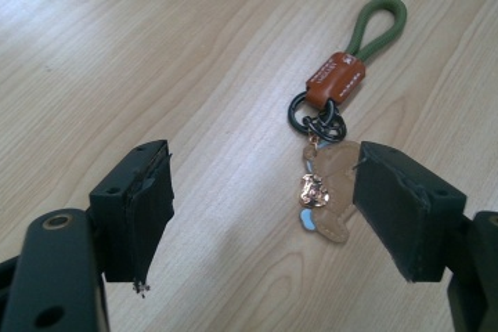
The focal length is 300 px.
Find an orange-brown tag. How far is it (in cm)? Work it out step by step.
Position in the image: (331, 85)
Endpoints: (311, 104), (357, 58)
Span in pixels = sqrt((357 - 311)**2 + (104 - 58)**2) = 65 px
Physical span ~ 4.1 cm
Distance = focal length * physical span / span in pixels = 300 * 4.1 / 65 = 18.9 cm
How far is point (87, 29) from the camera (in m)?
0.221
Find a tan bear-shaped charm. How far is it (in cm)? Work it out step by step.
Position in the image: (331, 161)
Endpoints: (325, 236), (331, 145)
Span in pixels = sqrt((331 - 325)**2 + (236 - 145)**2) = 91 px
Physical span ~ 5.1 cm
Distance = focal length * physical span / span in pixels = 300 * 5.1 / 91 = 16.8 cm
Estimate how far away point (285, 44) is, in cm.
20.6
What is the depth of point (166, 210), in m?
0.100
